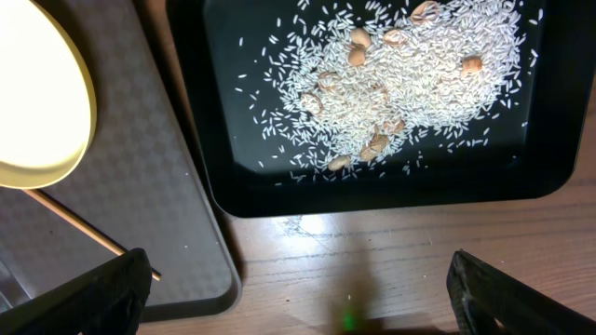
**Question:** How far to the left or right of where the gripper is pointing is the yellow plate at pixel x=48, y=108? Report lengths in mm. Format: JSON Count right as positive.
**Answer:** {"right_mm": -230}

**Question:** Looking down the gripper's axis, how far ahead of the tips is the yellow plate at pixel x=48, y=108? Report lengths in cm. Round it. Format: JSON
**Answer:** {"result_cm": 20}

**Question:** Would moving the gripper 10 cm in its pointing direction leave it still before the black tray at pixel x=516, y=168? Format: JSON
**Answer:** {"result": true}

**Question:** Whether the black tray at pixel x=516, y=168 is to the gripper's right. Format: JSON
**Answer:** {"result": true}

